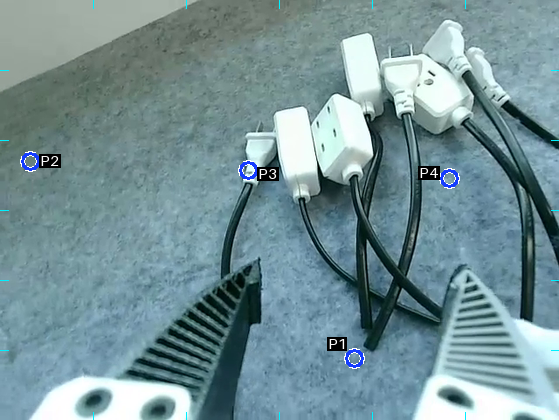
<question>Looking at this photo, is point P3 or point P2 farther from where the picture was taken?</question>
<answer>Point P2.</answer>
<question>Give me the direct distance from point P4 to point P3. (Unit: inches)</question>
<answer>Around 4.5 inches.</answer>
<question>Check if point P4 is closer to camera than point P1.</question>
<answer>No.</answer>
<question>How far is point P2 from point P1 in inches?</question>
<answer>Around 11.0 inches.</answer>
